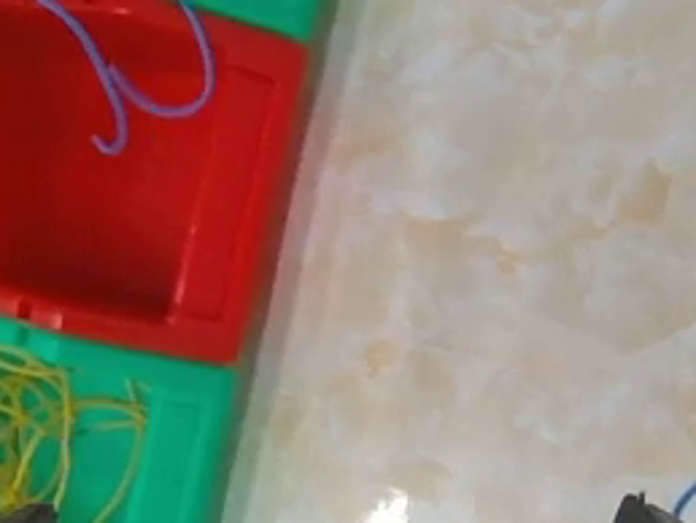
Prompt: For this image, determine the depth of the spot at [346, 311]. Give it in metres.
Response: 0.401 metres.

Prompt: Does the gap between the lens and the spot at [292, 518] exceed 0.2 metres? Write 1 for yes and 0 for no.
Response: 1

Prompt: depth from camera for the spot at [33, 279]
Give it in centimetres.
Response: 48.3 centimetres.

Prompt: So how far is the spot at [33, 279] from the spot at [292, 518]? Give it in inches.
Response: 6.8 inches.

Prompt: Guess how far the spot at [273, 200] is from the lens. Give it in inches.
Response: 16.7 inches.

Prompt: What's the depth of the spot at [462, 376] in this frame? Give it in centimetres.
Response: 37.1 centimetres.

